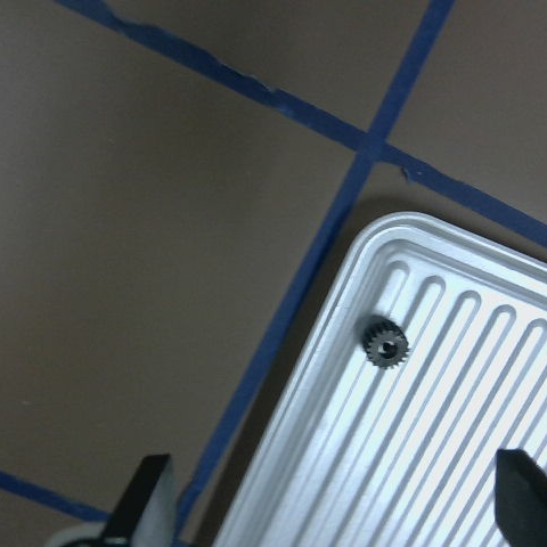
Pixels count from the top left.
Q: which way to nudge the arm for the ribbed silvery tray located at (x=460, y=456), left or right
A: Right.
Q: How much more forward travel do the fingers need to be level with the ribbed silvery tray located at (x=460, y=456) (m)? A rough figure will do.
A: It's 0.12 metres.
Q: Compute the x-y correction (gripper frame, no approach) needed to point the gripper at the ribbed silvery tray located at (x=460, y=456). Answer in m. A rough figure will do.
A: It's 0.08 metres right and 0.05 metres down in the gripper's frame.
